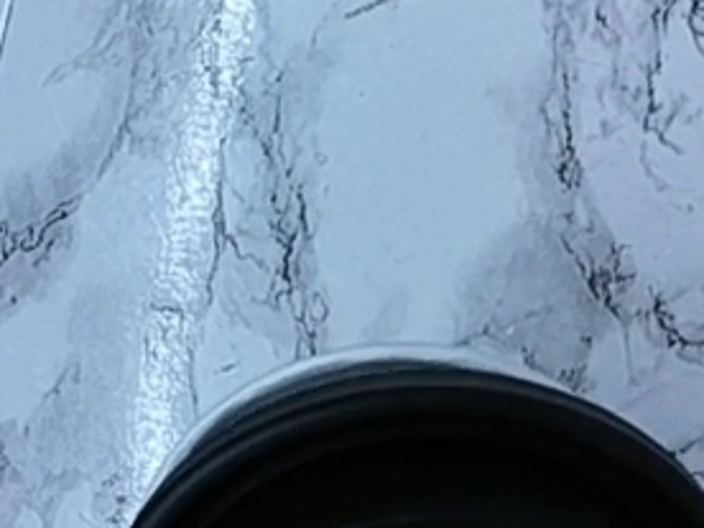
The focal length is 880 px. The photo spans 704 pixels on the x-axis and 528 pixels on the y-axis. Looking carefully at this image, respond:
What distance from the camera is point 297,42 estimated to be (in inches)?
9.56

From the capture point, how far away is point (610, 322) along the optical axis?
22.5cm

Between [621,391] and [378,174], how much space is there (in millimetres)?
87

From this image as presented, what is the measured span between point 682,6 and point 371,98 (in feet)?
0.299

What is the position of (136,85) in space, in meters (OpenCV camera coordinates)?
(-0.063, -0.052, 0.250)

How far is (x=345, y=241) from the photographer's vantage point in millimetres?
237

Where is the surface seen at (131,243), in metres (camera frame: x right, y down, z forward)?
(-0.063, -0.006, 0.247)

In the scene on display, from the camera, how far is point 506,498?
89 millimetres

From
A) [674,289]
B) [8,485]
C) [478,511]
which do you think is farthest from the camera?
[8,485]

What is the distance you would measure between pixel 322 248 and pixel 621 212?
8.1 centimetres

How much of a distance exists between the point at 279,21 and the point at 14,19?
8.8cm

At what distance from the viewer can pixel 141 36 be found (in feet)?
0.822

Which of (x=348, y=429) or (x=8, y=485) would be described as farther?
(x=8, y=485)

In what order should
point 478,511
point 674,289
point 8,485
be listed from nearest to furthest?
point 478,511 < point 674,289 < point 8,485

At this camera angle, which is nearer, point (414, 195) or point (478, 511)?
point (478, 511)

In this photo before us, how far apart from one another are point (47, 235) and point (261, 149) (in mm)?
70

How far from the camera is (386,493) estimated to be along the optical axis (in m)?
0.089

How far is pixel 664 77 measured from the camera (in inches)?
8.90

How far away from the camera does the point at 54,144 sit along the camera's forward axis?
25.3cm

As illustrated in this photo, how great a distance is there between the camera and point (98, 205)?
249mm

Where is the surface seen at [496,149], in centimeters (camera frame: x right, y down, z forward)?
(3.8, -3.1, 23.2)
